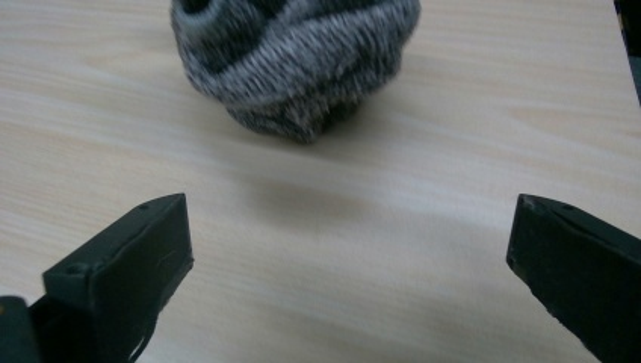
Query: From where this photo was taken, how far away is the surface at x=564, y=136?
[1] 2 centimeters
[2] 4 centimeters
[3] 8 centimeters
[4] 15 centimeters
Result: 4
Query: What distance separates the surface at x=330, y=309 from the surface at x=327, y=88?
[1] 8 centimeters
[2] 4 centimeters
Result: 1
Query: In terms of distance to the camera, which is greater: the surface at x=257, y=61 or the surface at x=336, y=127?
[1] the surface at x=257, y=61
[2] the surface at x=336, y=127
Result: 2
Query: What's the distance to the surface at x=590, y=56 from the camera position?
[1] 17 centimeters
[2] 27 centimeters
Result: 1
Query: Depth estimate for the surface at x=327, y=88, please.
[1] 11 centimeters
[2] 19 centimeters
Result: 1
